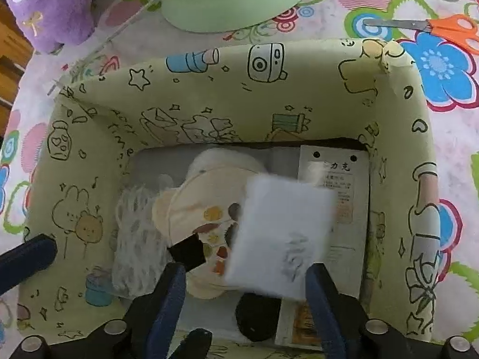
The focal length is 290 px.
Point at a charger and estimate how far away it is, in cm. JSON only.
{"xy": [280, 237], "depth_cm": 13.3}
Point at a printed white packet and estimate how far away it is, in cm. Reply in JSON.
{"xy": [347, 195], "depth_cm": 16.4}
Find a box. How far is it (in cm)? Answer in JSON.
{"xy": [295, 57], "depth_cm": 11.5}
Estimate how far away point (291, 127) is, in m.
0.168
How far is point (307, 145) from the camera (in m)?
0.177
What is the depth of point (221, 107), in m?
0.156
